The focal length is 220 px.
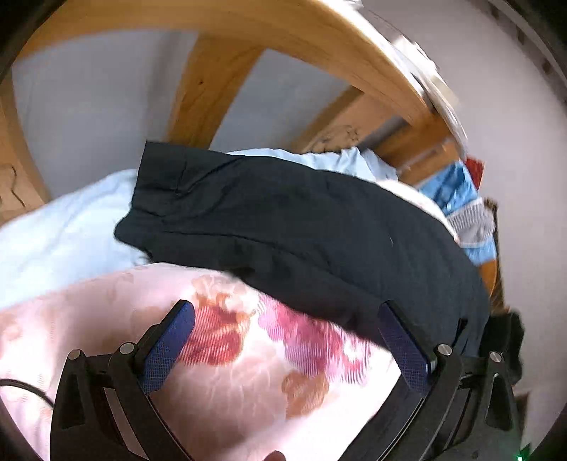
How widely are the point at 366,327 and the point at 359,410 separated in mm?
67

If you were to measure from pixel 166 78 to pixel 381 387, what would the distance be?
0.337 metres

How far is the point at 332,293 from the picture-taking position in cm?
14.1

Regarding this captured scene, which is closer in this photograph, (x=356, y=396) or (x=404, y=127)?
(x=356, y=396)

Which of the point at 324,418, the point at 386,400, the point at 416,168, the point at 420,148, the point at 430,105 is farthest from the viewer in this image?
the point at 416,168

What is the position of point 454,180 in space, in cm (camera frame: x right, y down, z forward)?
(67.5, -22.2, 64.7)

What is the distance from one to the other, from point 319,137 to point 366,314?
282 mm

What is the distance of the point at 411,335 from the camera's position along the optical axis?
7.2 centimetres

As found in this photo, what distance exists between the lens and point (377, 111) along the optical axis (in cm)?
29.7

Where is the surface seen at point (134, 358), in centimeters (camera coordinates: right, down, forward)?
(-5.7, 4.6, 5.6)

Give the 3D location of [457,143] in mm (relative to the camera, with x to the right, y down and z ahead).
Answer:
(379, -203, 328)

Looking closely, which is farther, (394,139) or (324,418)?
(394,139)

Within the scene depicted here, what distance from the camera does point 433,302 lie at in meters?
0.182

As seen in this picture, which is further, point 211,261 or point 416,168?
point 416,168

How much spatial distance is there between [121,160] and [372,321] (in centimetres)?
31.5

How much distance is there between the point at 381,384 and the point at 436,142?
1.586ft

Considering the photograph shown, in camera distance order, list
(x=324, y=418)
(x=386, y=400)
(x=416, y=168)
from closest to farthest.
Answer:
(x=324, y=418)
(x=386, y=400)
(x=416, y=168)

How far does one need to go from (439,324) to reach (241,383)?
0.683ft

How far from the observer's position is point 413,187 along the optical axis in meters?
0.798

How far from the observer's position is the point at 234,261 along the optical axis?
0.148 meters

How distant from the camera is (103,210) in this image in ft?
0.505

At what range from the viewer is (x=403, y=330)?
7.7 cm

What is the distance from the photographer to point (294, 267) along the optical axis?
145mm
